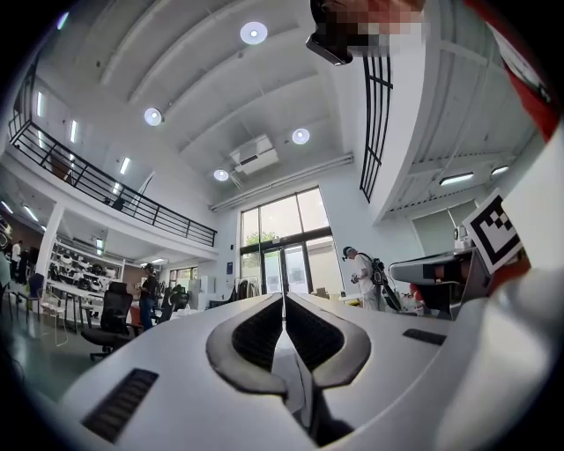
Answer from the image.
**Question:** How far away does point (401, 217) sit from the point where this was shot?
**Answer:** 328.1 centimetres.

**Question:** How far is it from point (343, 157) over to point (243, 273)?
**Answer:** 576.7 centimetres.

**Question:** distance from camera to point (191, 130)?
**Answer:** 382.6 centimetres.

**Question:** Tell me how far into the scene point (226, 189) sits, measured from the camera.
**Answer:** 647.6 centimetres.

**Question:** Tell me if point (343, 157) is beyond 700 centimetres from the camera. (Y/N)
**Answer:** N.

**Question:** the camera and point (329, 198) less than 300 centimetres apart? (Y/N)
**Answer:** N.

